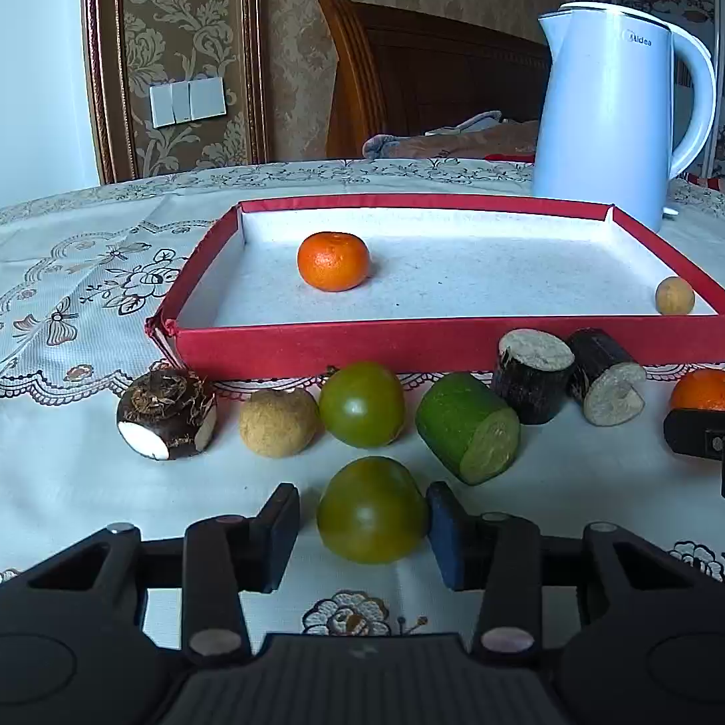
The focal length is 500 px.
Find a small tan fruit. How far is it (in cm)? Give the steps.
Pixel: (277, 424)
Opposite edges: (239, 425), (318, 422)
Size in pixels = √((318 − 239)² + (425 − 422)²) = 79 px
True size ≈ 3.0 cm
Depth = focal length × true size ÷ size in pixels = 500 × 3.0 ÷ 79 = 19.0 cm
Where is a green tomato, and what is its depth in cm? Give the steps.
Pixel: (373, 508)
Opposite edges: (321, 537), (418, 489)
Size in pixels = √((418 − 321)² + (537 − 489)²) = 108 px
True size ≈ 3.2 cm
Depth = focal length × true size ÷ size in pixels = 500 × 3.2 ÷ 108 = 14.8 cm
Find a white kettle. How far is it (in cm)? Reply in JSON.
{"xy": [606, 127], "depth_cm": 38.9}
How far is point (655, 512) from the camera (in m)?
0.161
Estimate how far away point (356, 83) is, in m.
1.099
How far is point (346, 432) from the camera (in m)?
0.187
